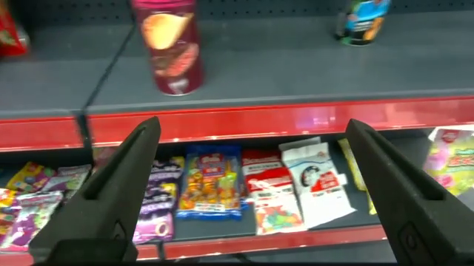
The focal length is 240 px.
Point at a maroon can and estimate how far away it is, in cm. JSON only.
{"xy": [165, 15], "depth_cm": 24.6}
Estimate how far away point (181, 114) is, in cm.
29.2
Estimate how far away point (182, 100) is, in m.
0.30
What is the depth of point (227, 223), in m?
0.61
